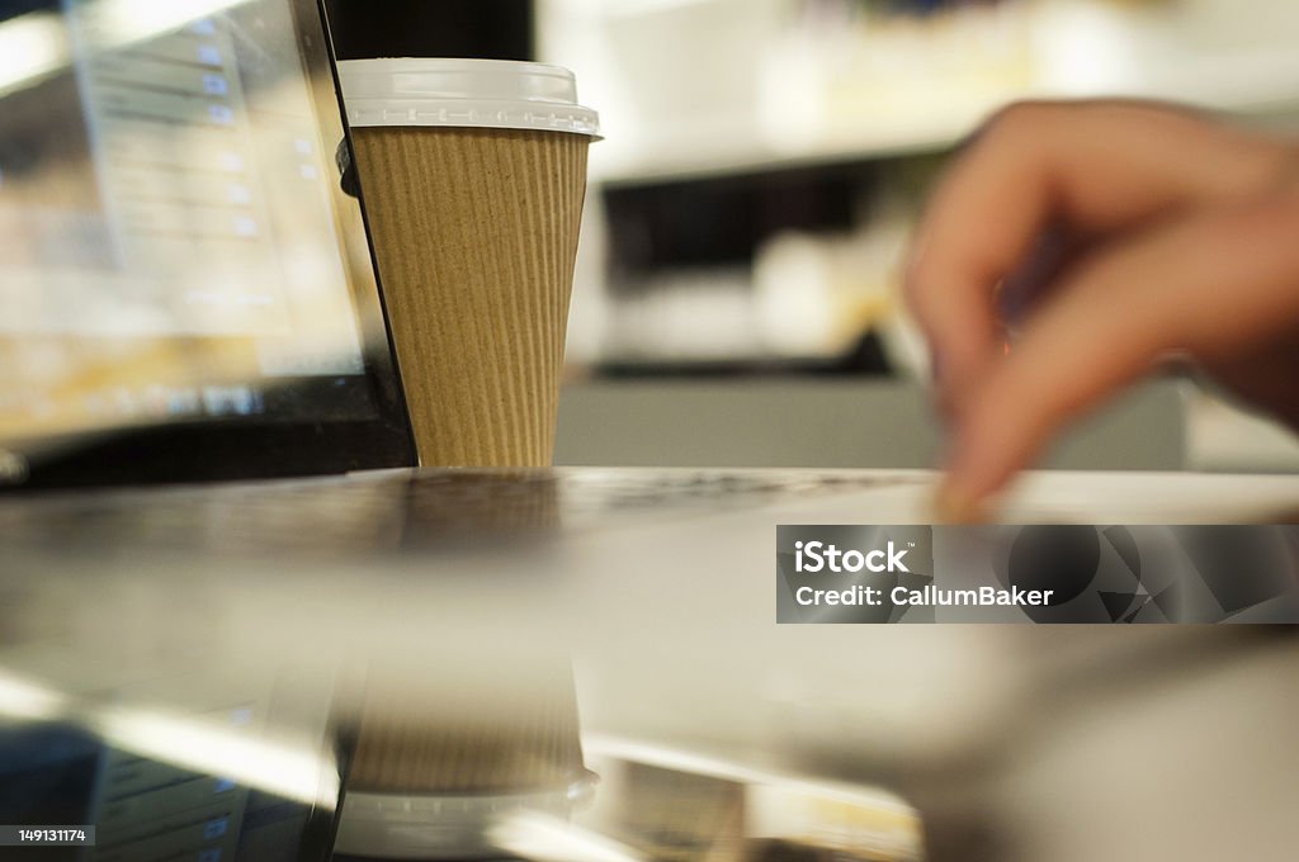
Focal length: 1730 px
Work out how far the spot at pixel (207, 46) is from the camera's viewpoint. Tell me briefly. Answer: The spot at pixel (207, 46) sits 518 millimeters from the camera.
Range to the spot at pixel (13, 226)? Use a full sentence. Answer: The spot at pixel (13, 226) is at a depth of 455 millimeters.
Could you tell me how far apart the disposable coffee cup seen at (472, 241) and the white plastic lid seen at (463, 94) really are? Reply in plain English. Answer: Straight-line distance, the disposable coffee cup seen at (472, 241) to the white plastic lid seen at (463, 94): 48 millimeters.
